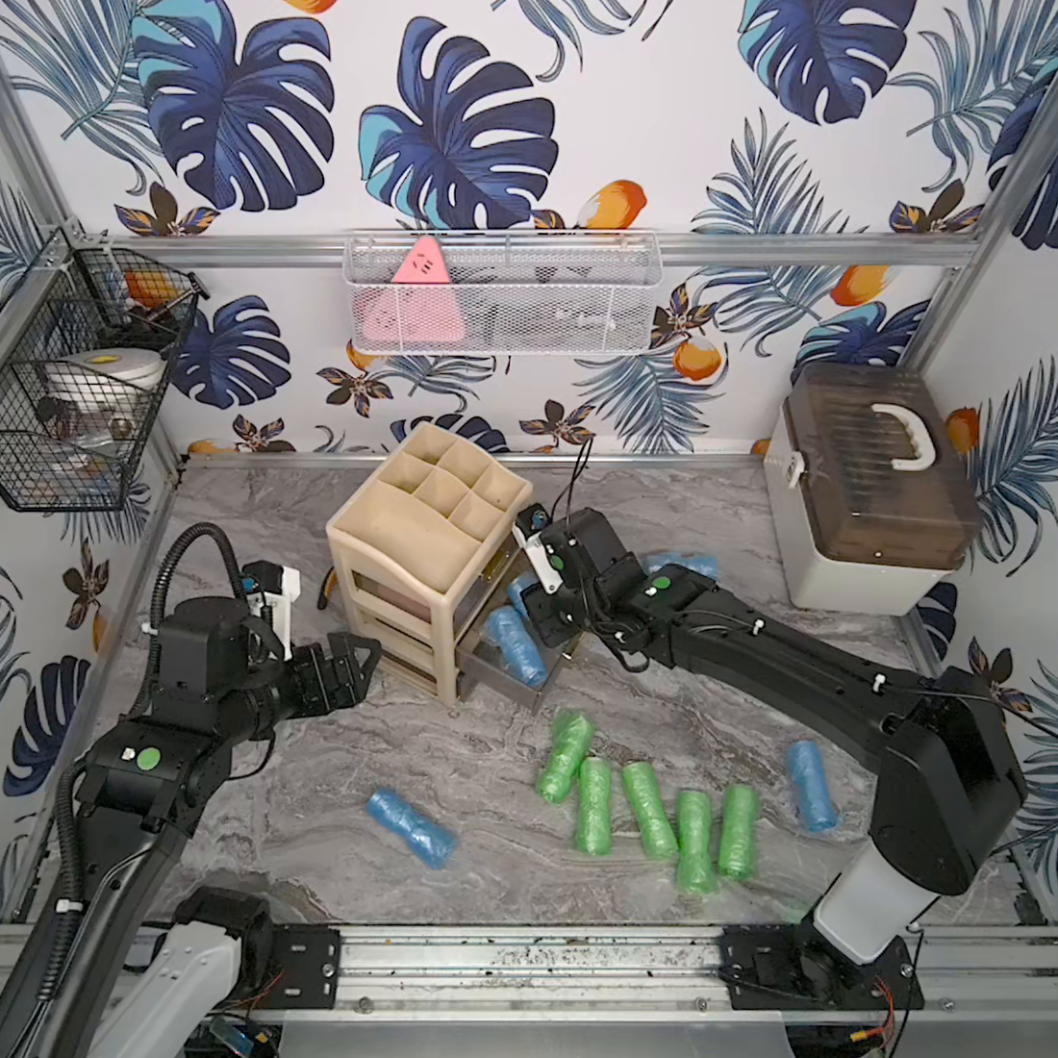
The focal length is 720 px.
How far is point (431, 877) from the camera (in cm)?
82.2
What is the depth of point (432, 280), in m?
0.912
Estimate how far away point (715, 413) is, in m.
1.211
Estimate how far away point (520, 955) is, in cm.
77.2
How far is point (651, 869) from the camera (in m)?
0.830
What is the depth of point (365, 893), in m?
0.814
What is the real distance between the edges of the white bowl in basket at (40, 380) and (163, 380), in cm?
13.0
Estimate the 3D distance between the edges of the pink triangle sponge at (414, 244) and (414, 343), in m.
0.120
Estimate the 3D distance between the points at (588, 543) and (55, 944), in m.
0.481
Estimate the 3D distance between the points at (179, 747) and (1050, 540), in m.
0.963
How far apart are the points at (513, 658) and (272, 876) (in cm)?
37.2
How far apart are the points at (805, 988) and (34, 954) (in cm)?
70.3
